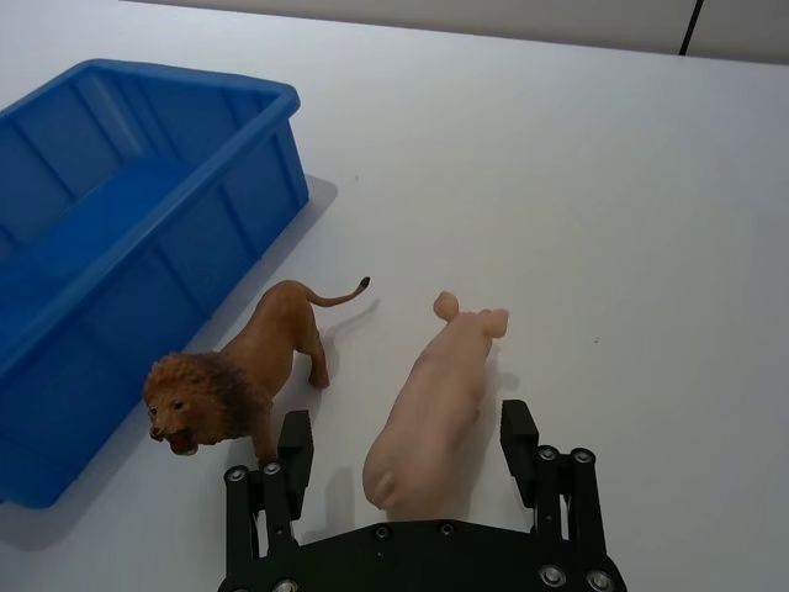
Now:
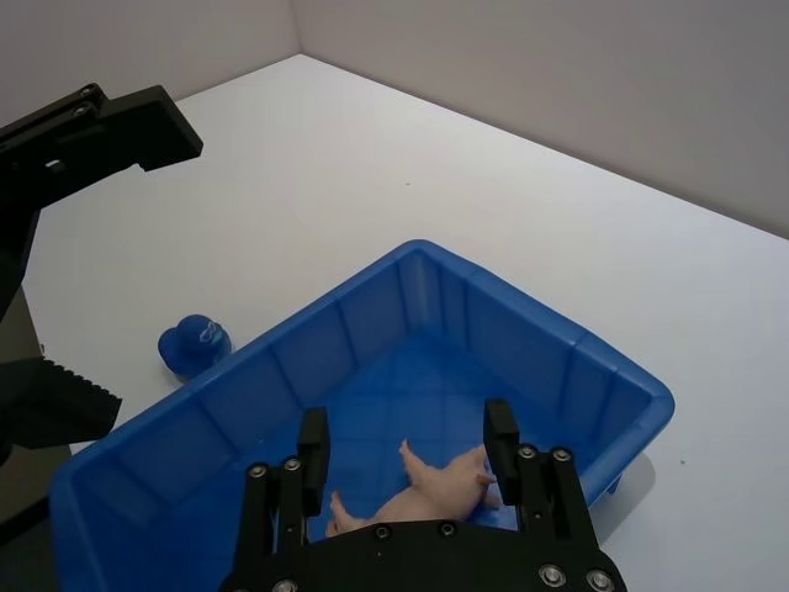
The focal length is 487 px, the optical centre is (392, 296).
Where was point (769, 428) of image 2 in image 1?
[416, 137]
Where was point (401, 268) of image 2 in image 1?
[82, 92]
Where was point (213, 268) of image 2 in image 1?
out of view
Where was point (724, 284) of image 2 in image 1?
[385, 64]
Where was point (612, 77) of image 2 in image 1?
out of view
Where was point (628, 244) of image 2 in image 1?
[313, 60]
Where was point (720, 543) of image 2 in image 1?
[382, 209]
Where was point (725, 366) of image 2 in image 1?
[386, 113]
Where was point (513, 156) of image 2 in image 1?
[213, 24]
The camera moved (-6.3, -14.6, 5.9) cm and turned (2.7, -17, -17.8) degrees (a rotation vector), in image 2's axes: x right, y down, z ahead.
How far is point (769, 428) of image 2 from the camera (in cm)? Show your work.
Same point in image 1: (416, 137)
Lens distortion: small
With the camera's turn undone = (416, 137) rotated by (-2.7, 17, 17.8) degrees = (612, 190)
Parallax in y = 190 − 428 = -238 px
Pixels from centre = 190 − 296 = -106 px
Depth = (focal length × move down − pixels from centre × move ahead) / parallax = (487 × (-14.6) − (-106) × 5.9) / (-238) = (-7110.2 − (-625.4)) / (-238) = -6484.8 / (-238) = 27.2 cm
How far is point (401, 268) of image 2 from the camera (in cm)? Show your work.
Same point in image 1: (82, 92)
Lens distortion: small
With the camera's turn undone = (82, 92) rotated by (-2.7, 17, 17.8) degrees = (320, 85)
Parallax in y = 85 − 268 = -183 px
Pixels from centre = 85 − 296 = -211 px
Depth = (focal length × move down − pixels from centre × move ahead) / parallax = (487 × (-14.6) − (-211) × 5.9) / (-183) = (-7110.2 − (-1244.9)) / (-183) = -5865.3 / (-183) = 32.1 cm
